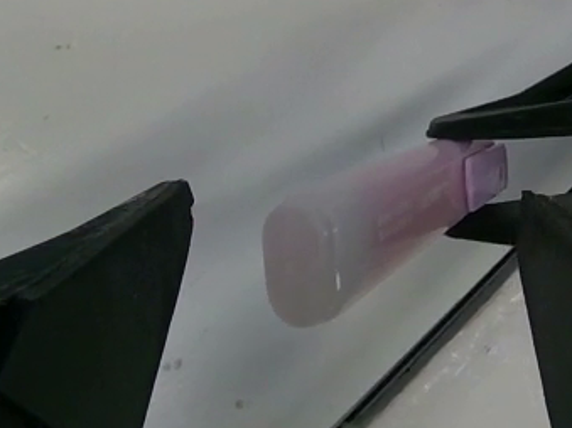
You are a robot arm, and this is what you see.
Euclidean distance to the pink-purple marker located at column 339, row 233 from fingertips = 1 in
